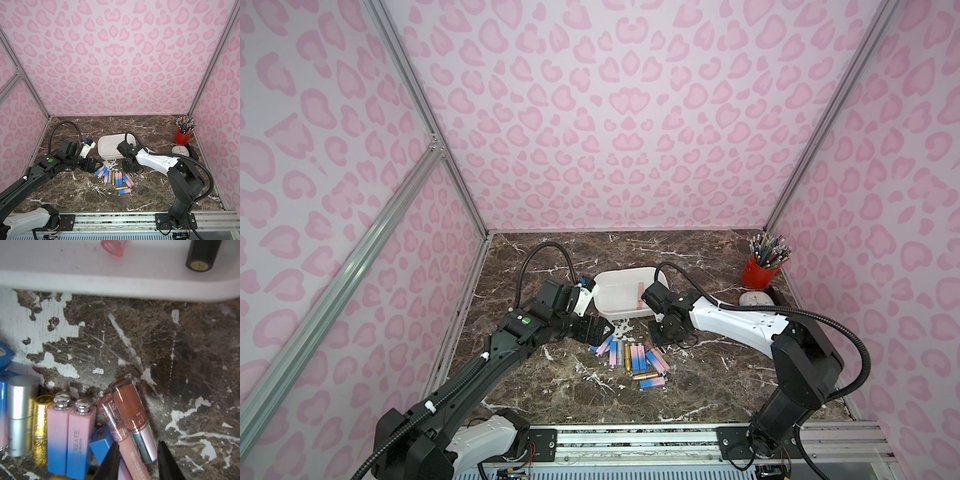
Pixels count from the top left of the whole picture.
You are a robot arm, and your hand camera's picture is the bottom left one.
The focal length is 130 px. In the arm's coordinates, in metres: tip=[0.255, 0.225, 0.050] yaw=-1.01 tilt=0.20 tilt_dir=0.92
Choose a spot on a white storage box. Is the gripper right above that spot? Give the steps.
White storage box: at (134, 285)
Spot straight below the gripper: (140, 414)
Gap right in the image ≈ 0.000 m
Gap up in the image ≈ 0.086 m
Image right, in the arm's axes = (cos(yaw), sin(yaw)) = (cos(-1.01), sin(-1.01)) = (0.532, -0.847)
Image up, in the arm's axes = (-sin(yaw), cos(yaw)) = (0.847, 0.532)
Move = gap right · image right + gap up · image up = 0.000 · (0.532, -0.847) + 0.086 · (0.847, 0.532) = (0.073, 0.046) m
New position = tip + move = (0.255, 0.225) + (0.073, 0.046) = (0.328, 0.271) m
Length of the move = √(0.073² + 0.046²) = 0.086 m
Lined up (within 0.02 m)? 0.086 ≥ 0.02, so no
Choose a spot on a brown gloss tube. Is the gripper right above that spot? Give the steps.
Brown gloss tube: at (129, 406)
Spot straight below the gripper: (140, 414)
Gap right in the image ≈ -0.009 m
Gap up in the image ≈ 0.008 m
Image right, in the arm's axes = (cos(yaw), sin(yaw)) = (cos(-1.01), sin(-1.01)) = (0.532, -0.847)
Image up, in the arm's axes = (-sin(yaw), cos(yaw)) = (0.847, 0.532)
Move = gap right · image right + gap up · image up = -0.009 · (0.532, -0.847) + 0.008 · (0.847, 0.532) = (0.002, 0.012) m
New position = tip + move = (0.255, 0.225) + (0.002, 0.012) = (0.257, 0.237) m
Length of the move = √(0.002² + 0.012²) = 0.012 m
Lined up (within 0.02 m)? 0.012 < 0.02, so yes
